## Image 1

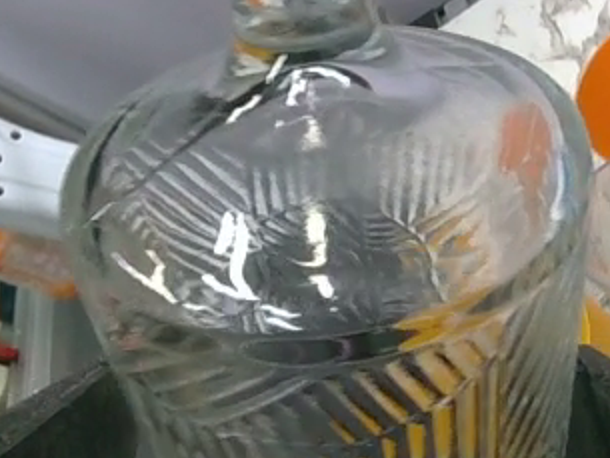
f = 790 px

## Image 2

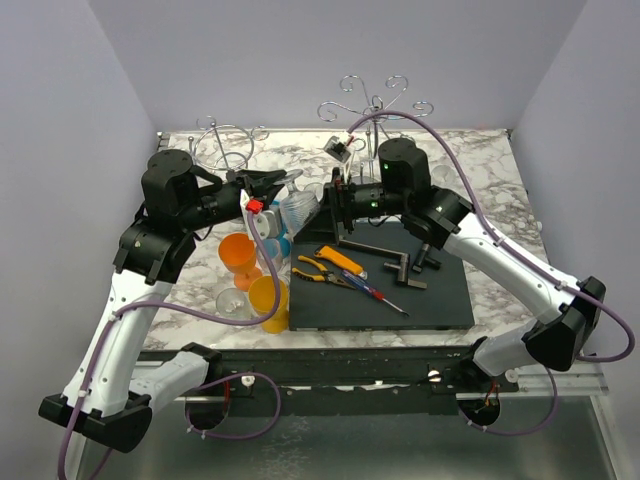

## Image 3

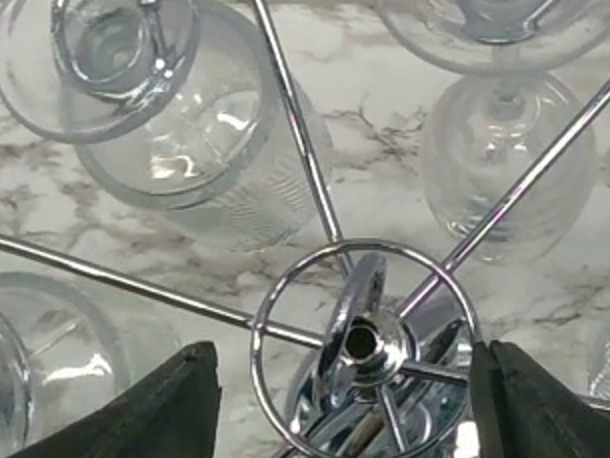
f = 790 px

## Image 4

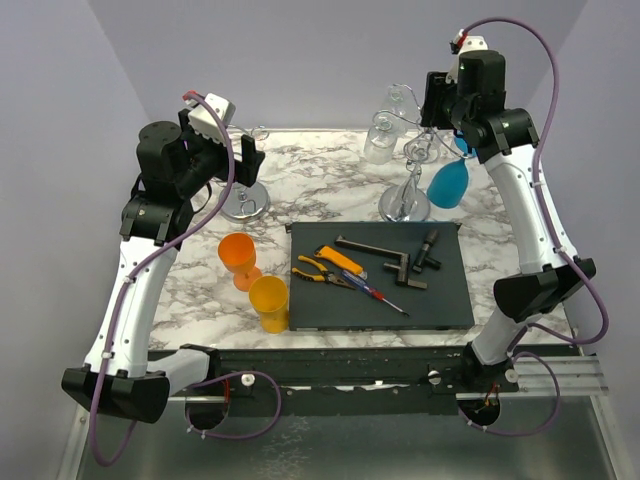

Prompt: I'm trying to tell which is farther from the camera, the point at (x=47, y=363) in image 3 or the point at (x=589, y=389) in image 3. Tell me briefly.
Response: The point at (x=589, y=389) in image 3 sits farther back.

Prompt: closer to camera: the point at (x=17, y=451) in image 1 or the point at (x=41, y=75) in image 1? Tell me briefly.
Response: The point at (x=17, y=451) in image 1, it seems.

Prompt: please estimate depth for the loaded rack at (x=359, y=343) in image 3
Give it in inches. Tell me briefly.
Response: That's 6.8 inches.

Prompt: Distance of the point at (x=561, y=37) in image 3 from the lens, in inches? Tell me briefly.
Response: Looks like 7.6 inches.

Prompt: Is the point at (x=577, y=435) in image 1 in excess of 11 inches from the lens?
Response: no

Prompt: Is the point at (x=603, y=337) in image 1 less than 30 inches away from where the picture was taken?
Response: yes

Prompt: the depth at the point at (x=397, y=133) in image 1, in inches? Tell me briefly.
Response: That's 3.3 inches.

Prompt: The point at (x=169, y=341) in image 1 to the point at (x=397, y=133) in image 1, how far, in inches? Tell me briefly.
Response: Around 1.3 inches.

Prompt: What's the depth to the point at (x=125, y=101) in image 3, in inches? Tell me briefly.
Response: I'd say 8.0 inches.

